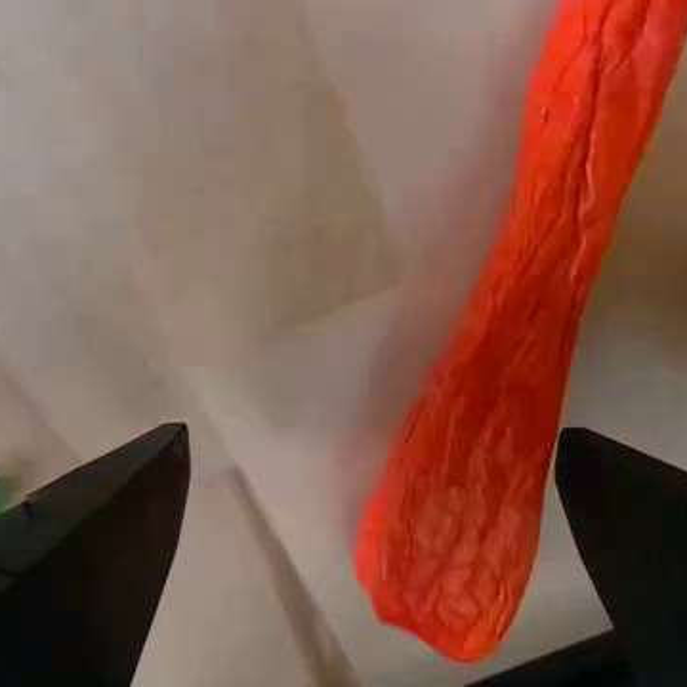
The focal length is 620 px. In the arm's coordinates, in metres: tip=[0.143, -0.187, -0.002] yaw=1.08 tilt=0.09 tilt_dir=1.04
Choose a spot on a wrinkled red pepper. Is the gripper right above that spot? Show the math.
Wrinkled red pepper: pixel (447, 544)
Spot straight below the gripper: (366, 394)
Error right in the image ≈ 0.011 m
Error up in the image ≈ -0.019 m
Image right, in the arm's axes = (cos(yaw), sin(yaw)) = (cos(1.08), sin(1.08)) = (0.471, 0.882)
Image up, in the arm's axes = (-sin(yaw), cos(yaw)) = (-0.882, 0.471)
Move = error right × image right + error up × image up = 0.011 × (0.471, 0.882) + (-0.019) × (-0.882, 0.471) = (0.022, 0.001) m
Target = tip + move = (0.143, -0.187) + (0.022, 0.001) = (0.165, -0.186) m
Length of the move = √(0.022² + 0.001²) = 0.022 m
Lined up (within 0.02 m)? 0.022 ≥ 0.02, so no
